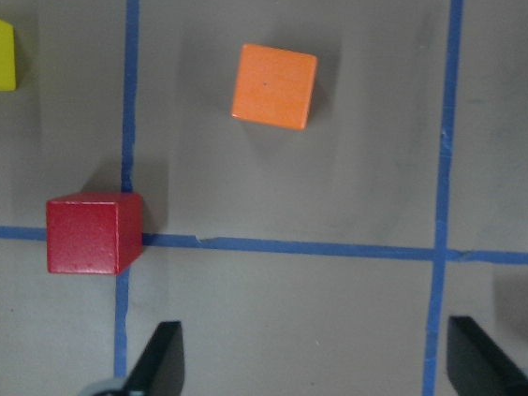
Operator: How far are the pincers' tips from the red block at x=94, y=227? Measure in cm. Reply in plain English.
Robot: The red block at x=94, y=227 lies roughly 18.6 cm from the fingertips.
